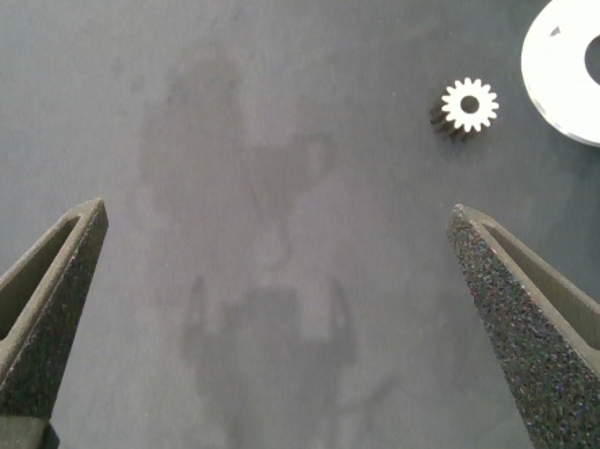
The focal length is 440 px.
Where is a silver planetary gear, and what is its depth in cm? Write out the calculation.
Location: (462, 114)
Endpoints: (444, 95), (490, 125)
Apparent size = sqrt((490 - 444)^2 + (125 - 95)^2) = 55 px
True size ≈ 4.2 cm
Depth = focal length * true size / apparent size = 440 * 4.2 / 55 = 33.6 cm
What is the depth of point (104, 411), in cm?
34.4
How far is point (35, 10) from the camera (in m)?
0.376
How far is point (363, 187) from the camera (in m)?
0.352
